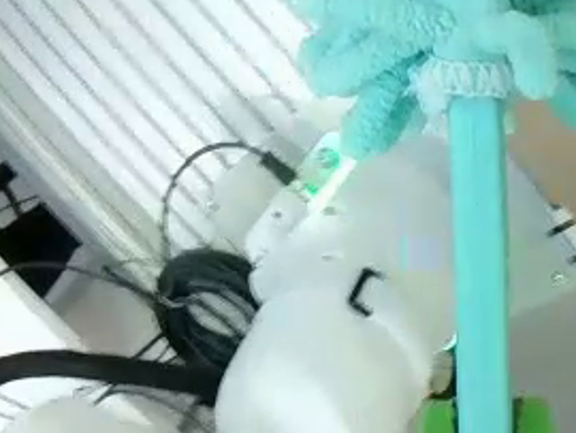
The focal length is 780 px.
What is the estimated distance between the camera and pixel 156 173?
25.38 inches

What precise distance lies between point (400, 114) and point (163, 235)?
54.0cm

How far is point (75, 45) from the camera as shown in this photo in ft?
2.027

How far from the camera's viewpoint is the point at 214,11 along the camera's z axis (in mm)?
562

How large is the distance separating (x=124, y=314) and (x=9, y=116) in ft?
0.677

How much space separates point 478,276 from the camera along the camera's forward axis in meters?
0.121

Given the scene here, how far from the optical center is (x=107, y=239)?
26.75 inches

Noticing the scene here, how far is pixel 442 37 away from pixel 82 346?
2.194 feet

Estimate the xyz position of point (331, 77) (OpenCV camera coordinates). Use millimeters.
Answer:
(7, -24, 131)

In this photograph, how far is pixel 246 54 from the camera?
573 millimetres

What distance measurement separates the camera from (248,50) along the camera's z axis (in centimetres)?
57.0

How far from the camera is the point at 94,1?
58.5cm

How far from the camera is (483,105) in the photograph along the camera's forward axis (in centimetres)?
12.1

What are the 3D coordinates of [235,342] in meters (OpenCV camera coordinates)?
(-0.044, 0.100, 0.621)

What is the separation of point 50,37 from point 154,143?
0.128 m

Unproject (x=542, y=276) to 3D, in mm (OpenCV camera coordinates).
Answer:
(163, 39, 479)

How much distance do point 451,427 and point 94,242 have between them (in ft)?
1.960
